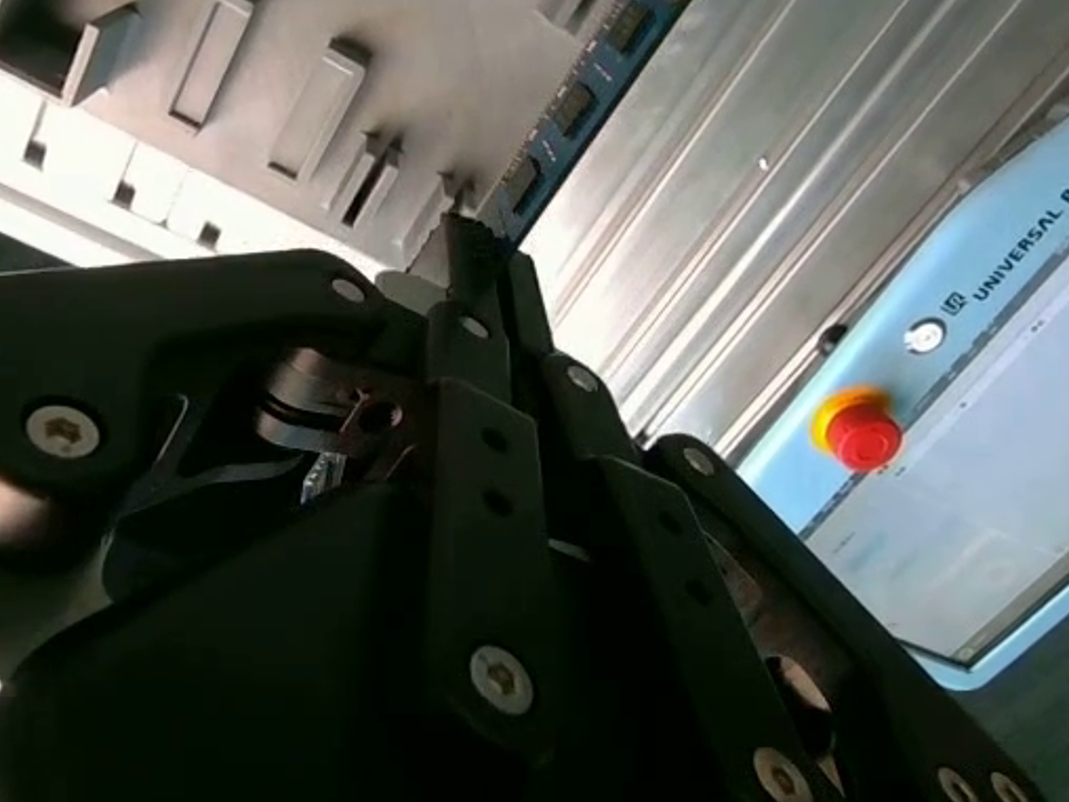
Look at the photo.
the red button span across ... 3.0 centimeters
the red button distance from viewpoint ... 35.6 centimeters
